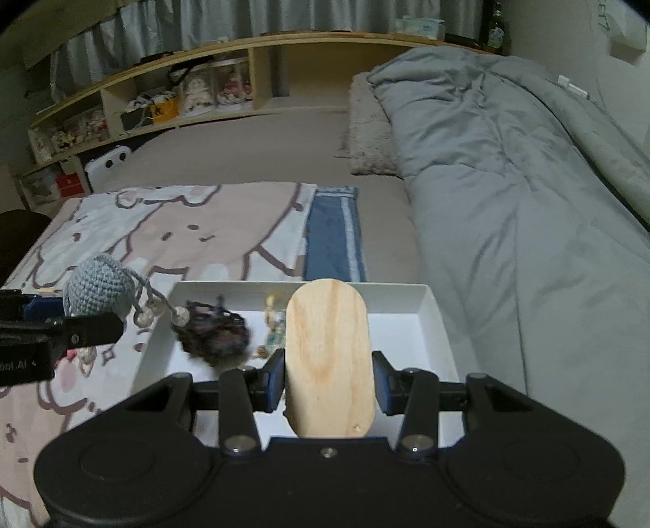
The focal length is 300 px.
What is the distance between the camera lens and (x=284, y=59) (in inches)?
40.36

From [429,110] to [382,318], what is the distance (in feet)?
1.481

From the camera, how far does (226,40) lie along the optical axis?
2.603ft

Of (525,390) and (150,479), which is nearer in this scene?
(150,479)

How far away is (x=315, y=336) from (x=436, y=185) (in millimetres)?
411

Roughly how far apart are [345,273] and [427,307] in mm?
128

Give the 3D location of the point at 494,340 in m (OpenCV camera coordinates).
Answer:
(0.177, 0.065, 0.290)

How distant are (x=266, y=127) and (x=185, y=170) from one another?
32.2 centimetres

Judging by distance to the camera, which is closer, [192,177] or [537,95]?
[537,95]

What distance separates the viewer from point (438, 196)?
441 millimetres

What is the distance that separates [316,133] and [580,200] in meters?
0.742

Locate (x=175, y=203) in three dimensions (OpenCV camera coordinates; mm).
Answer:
(-330, -165, 564)

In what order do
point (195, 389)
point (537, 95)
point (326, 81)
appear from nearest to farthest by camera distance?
point (195, 389), point (537, 95), point (326, 81)

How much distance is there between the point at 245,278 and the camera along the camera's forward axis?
1.363ft

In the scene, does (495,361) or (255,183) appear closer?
(495,361)

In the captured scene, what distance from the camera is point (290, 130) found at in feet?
2.806

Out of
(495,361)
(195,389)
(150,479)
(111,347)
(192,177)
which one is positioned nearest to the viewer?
(150,479)

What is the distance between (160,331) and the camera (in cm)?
30.2

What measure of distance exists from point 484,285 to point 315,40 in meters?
0.941

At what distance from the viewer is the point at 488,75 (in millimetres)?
565

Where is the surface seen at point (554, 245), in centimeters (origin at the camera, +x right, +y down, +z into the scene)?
(25.3, -4.0, 27.3)

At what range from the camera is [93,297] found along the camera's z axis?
136 mm

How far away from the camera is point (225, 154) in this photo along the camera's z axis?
758mm
